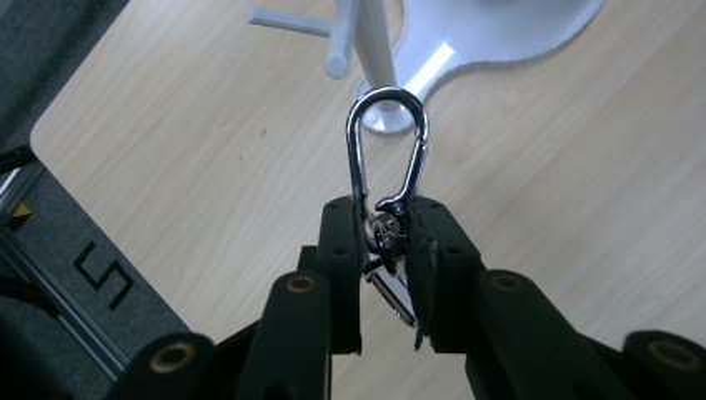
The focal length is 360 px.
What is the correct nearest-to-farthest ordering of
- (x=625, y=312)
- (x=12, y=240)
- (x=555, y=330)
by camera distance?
(x=555, y=330) → (x=625, y=312) → (x=12, y=240)

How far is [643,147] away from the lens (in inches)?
11.24

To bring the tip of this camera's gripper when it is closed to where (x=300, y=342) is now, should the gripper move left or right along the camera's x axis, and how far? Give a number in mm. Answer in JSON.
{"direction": "left", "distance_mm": 18}

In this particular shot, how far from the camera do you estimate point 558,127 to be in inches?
11.66

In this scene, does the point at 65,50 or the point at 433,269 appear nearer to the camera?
the point at 433,269

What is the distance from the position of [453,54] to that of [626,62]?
5.43 inches

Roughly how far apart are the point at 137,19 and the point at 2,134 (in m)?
1.252

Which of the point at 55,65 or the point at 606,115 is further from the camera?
the point at 55,65

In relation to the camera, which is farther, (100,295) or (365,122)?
(100,295)

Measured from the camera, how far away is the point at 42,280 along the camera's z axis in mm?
1113

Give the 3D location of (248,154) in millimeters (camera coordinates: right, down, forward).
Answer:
(-99, -44, 342)

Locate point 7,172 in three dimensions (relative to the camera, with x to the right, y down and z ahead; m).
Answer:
(-1.036, -0.083, 1.076)

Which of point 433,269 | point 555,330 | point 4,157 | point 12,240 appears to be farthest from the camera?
point 12,240

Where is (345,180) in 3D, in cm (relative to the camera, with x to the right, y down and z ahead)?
(-0.7, -1.8, 32.6)

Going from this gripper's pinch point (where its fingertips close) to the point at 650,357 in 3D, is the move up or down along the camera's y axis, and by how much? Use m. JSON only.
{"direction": "down", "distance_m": 0.017}

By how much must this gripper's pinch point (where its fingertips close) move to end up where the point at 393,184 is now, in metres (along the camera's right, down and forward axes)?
(0.026, -0.022, 0.205)

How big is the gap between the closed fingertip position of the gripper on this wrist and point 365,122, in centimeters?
21.1

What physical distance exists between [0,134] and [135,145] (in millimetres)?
1270

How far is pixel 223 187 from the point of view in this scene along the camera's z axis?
346 millimetres

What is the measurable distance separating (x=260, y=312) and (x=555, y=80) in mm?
328

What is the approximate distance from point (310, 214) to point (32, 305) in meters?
1.337

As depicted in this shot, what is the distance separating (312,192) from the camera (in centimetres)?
33.1

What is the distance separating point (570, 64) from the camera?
11.65 inches

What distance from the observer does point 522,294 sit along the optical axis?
0.068 meters

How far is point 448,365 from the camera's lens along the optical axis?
1.009ft

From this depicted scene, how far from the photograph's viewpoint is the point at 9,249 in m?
1.133

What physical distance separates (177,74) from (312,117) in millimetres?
147
